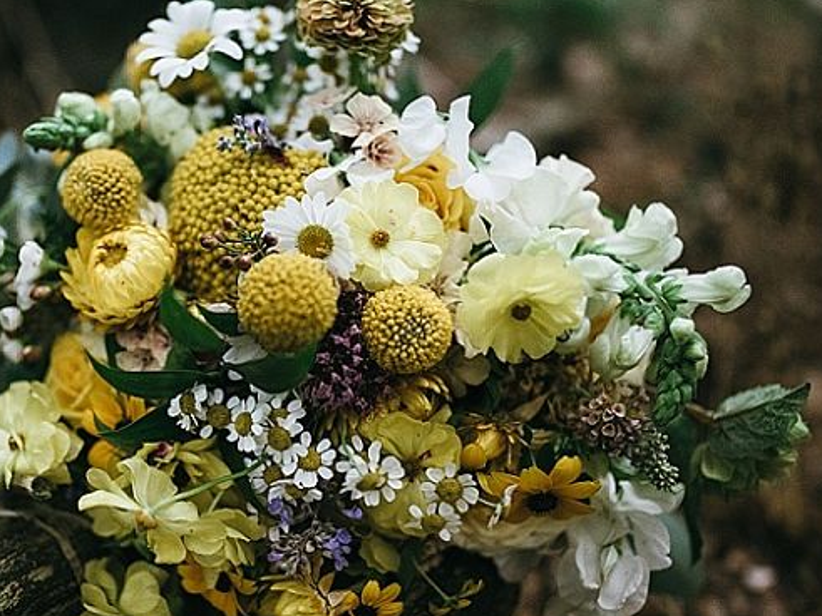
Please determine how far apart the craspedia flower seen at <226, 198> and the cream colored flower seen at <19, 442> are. It comes to 11 centimeters.
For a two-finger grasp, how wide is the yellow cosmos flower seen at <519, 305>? My estimate is 4 centimeters.
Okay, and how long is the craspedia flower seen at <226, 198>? That's around 6 centimeters.
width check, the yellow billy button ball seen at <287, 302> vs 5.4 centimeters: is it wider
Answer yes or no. no
